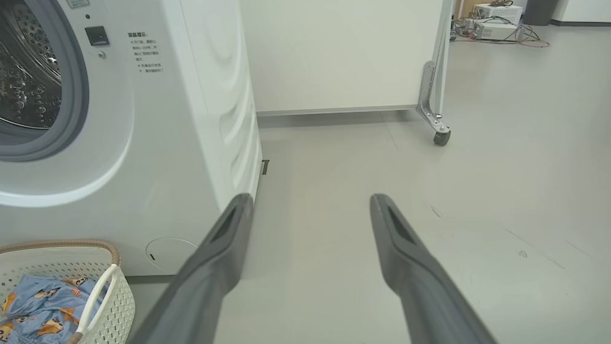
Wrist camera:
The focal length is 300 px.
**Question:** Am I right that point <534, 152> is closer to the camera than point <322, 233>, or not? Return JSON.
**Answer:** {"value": false}

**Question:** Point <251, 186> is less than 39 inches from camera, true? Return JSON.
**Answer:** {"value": true}

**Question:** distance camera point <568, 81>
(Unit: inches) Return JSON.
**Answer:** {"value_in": 57.5}

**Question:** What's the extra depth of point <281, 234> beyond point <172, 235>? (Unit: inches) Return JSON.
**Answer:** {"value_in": 7.6}

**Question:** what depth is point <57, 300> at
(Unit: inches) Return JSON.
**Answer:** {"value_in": 18.8}

